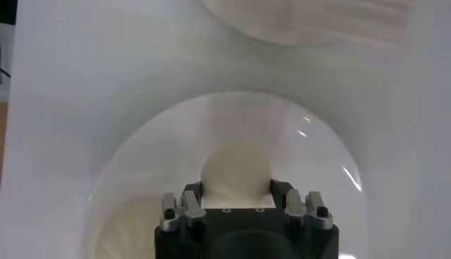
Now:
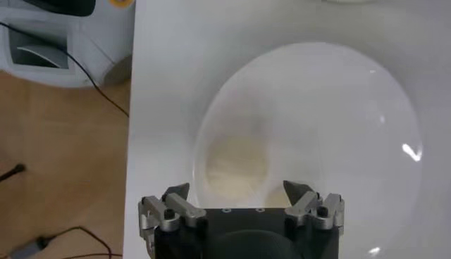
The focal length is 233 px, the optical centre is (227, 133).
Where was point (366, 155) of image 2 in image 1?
hidden
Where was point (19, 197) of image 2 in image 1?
out of view
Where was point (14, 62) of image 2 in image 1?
out of view
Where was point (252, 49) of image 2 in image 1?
[174, 93]
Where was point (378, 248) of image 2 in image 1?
out of view
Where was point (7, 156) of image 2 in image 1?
out of view
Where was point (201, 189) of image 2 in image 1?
out of view
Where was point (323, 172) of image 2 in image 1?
hidden
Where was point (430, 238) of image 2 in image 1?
out of view
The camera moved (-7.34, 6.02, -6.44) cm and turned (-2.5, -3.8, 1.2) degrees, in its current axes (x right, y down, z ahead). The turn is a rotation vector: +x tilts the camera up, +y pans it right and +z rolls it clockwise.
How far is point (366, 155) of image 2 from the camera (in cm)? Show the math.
In image 1: hidden, so can't triangulate
Estimated depth: about 33.1 cm
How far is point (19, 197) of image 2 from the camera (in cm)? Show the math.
In image 1: out of view, so can't triangulate
Estimated depth: about 101.5 cm
